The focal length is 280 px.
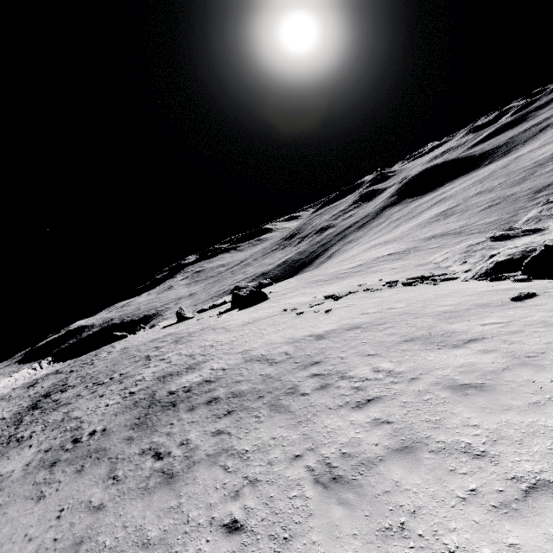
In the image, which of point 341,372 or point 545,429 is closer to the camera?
point 545,429

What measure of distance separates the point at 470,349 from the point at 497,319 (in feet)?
8.63

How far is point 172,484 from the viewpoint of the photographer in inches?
329

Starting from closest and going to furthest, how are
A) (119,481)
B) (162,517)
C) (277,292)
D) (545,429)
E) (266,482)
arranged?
(545,429) → (266,482) → (162,517) → (119,481) → (277,292)

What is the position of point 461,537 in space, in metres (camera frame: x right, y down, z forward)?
(2.72, 3.84, 4.06)

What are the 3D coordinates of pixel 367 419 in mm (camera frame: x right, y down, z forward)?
(2462, 3863, 7469)

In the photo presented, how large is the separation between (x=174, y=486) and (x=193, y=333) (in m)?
22.7

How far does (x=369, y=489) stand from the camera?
5.50 m

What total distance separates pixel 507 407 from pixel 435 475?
238 centimetres

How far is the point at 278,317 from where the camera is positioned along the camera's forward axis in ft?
81.1

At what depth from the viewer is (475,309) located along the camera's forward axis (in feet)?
39.7

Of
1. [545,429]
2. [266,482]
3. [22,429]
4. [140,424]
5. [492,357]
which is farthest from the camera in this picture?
[22,429]

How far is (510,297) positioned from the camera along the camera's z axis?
1206 cm

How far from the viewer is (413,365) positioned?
9.23m

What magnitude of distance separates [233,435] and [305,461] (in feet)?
11.0

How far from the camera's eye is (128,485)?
9305 millimetres

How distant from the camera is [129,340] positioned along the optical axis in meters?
46.8

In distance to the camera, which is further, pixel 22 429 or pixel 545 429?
pixel 22 429

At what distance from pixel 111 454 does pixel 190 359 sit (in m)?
9.00

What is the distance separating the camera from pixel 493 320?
34.0ft

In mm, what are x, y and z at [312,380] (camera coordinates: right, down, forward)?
(1396, 4054, 10766)

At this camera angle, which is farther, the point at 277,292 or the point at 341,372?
the point at 277,292

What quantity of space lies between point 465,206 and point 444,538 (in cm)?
7485
